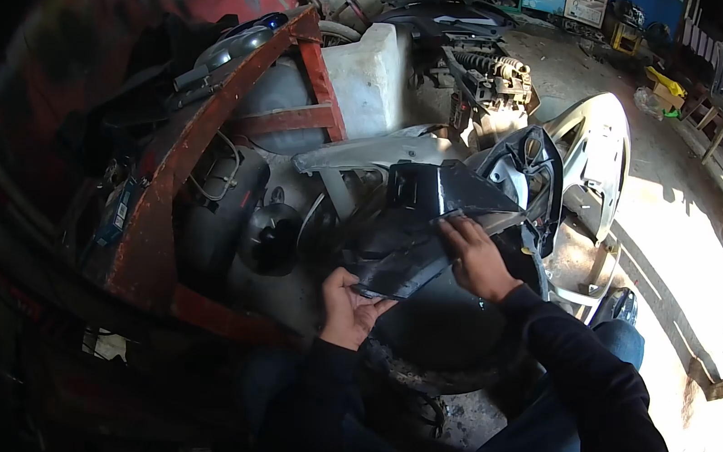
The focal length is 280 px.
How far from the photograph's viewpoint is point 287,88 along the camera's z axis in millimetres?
908

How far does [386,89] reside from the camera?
860 millimetres

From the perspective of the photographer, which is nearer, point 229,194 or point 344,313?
point 344,313

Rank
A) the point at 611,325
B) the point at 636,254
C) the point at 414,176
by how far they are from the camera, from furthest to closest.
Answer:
the point at 636,254
the point at 414,176
the point at 611,325

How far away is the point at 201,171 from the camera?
0.77 m

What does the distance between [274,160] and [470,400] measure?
1189 mm

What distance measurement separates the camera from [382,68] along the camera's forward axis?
31.02 inches

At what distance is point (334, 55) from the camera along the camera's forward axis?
784 mm

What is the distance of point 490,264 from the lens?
15.04 inches

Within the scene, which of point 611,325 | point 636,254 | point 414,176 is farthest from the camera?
point 636,254

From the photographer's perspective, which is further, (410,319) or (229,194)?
(229,194)

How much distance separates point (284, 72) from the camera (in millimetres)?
858

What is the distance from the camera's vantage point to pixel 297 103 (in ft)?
3.13

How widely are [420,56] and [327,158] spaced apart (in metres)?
0.98

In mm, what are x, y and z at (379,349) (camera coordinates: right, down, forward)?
(34, 265, 556)

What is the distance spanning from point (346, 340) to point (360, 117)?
2.749ft

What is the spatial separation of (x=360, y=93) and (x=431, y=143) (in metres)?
0.30

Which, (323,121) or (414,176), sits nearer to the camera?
(414,176)

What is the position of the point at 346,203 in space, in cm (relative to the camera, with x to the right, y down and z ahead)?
(-4.2, -6.1, 76.2)

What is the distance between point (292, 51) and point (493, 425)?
132.2 centimetres

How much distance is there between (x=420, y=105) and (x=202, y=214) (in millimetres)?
1050

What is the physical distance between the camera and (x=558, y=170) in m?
0.62

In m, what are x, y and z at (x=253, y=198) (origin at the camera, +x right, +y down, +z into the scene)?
(-0.374, -0.095, 0.907)
